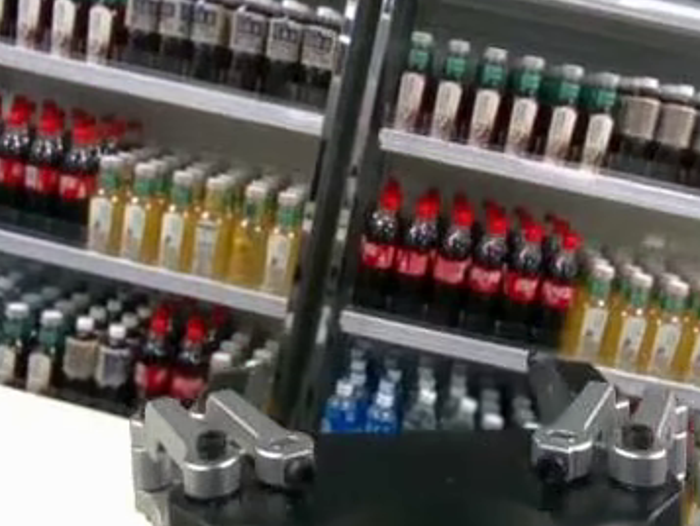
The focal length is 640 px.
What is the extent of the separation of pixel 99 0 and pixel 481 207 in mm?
916

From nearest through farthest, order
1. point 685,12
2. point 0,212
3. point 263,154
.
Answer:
point 685,12
point 0,212
point 263,154

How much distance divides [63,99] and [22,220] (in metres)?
0.40

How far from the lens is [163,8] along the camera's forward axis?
4.119 feet

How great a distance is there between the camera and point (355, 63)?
112.4 cm

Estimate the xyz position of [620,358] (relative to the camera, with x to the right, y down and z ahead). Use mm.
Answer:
(536, 187, 1248)

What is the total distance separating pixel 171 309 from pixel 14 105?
0.58 meters

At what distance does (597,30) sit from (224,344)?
3.429 feet

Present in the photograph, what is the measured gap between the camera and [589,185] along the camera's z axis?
119.8 centimetres

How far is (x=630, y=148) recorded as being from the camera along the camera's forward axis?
121.9 cm

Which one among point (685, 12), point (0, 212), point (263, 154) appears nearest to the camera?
point (685, 12)

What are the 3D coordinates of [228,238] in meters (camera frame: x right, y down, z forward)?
(-0.244, -0.051, 1.317)

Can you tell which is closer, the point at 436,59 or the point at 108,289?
the point at 436,59

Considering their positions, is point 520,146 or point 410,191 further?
point 410,191

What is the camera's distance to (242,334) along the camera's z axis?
1471 mm

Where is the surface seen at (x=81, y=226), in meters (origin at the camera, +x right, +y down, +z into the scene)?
(-0.551, -0.076, 1.351)

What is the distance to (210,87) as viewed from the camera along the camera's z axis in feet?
4.17

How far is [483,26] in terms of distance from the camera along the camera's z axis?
139.8cm

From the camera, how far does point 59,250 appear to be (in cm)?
129.9

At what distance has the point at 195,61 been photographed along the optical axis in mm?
1284

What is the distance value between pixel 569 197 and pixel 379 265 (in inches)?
21.59

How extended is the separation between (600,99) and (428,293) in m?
0.51

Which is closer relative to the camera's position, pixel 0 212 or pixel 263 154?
pixel 0 212
